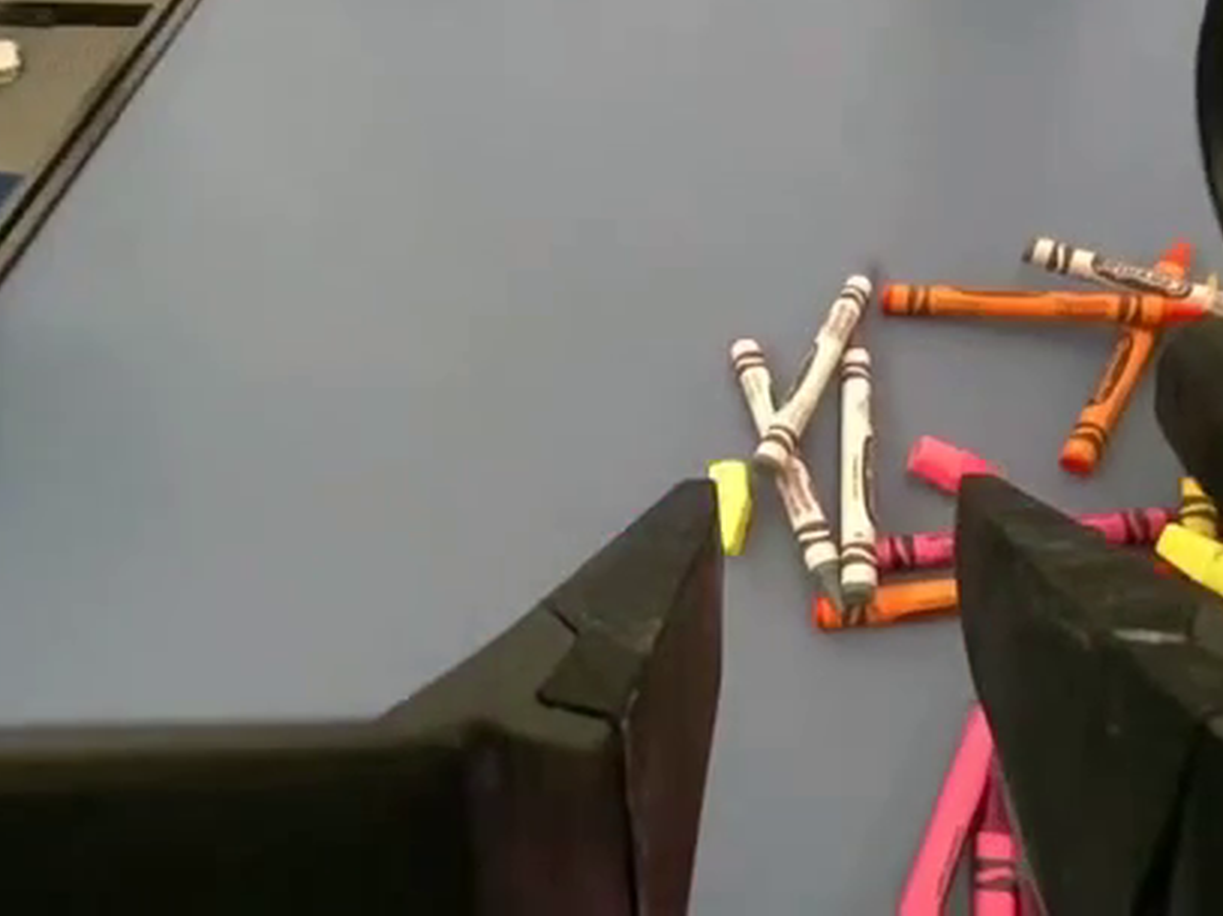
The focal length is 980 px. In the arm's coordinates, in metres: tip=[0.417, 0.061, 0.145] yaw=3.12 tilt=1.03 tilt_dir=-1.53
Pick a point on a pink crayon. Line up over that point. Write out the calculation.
Pink crayon: pixel (957, 809)
Going straight down, the gripper lands at: (841, 842)
Offset right in the image ≈ 0.026 m
Offset up in the image ≈ 0.005 m
Image right, in the arm's axes = (cos(yaw), sin(yaw)) = (cos(3.12), sin(3.12)) = (-1.000, 0.022)
Image up, in the arm's axes = (-sin(yaw), cos(yaw)) = (-0.022, -1.000)
Move = offset right × image right + offset up × image up = 0.026 × (-1.000, 0.022) + 0.005 × (-0.022, -1.000) = (-0.026, -0.004) m
New position = tip + move = (0.417, 0.061) + (-0.026, -0.004) = (0.391, 0.057) m
Length of the move = √((-0.026)² + (-0.004)²) = 0.026 m
Lined up before the move (within 0.02 m)? 0.026 ≥ 0.02, so no
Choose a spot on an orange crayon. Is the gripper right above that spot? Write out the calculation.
Orange crayon: pixel (914, 599)
Going straight down, the gripper lands at: (841, 842)
Offset right in the image ≈ 0.022 m
Offset up in the image ≈ 0.054 m
Image right, in the arm's axes = (cos(yaw), sin(yaw)) = (cos(3.12), sin(3.12)) = (-1.000, 0.022)
Image up, in the arm's axes = (-sin(yaw), cos(yaw)) = (-0.022, -1.000)
Move = offset right × image right + offset up × image up = 0.022 × (-1.000, 0.022) + 0.054 × (-0.022, -1.000) = (-0.023, -0.054) m
New position = tip + move = (0.417, 0.061) + (-0.023, -0.054) = (0.394, 0.007) m
Length of the move = √((-0.023)² + (-0.054)²) = 0.059 m
Lined up (within 0.02 m)? 0.059 ≥ 0.02, so no
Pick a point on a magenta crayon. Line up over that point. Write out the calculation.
Magenta crayon: pixel (936, 464)
Going straight down, the gripper lands at: (841, 842)
Offset right in the image ≈ 0.031 m
Offset up in the image ≈ 0.092 m
Image right, in the arm's axes = (cos(yaw), sin(yaw)) = (cos(3.12), sin(3.12)) = (-1.000, 0.022)
Image up, in the arm's axes = (-sin(yaw), cos(yaw)) = (-0.022, -1.000)
Move = offset right × image right + offset up × image up = 0.031 × (-1.000, 0.022) + 0.092 × (-0.022, -1.000) = (-0.033, -0.091) m
New position = tip + move = (0.417, 0.061) + (-0.033, -0.091) = (0.384, -0.030) m
Length of the move = √((-0.033)² + (-0.091)²) = 0.097 m
Lined up before the move (within 0.02 m)? 0.097 ≥ 0.02, so no
